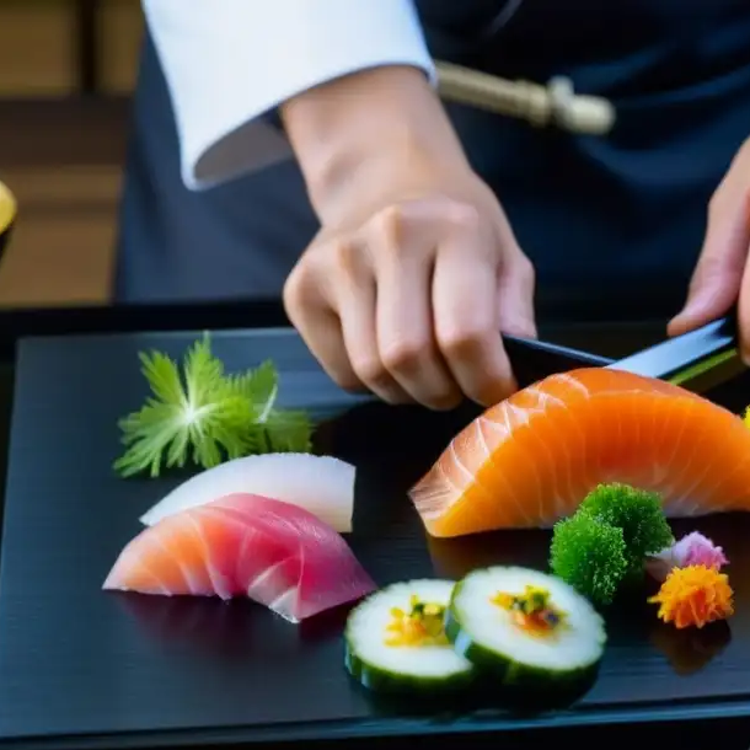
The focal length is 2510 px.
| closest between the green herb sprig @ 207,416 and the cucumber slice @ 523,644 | the cucumber slice |
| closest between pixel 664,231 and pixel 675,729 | pixel 675,729 |
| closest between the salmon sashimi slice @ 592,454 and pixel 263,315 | the salmon sashimi slice @ 592,454 |
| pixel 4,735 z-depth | 76.3 centimeters |
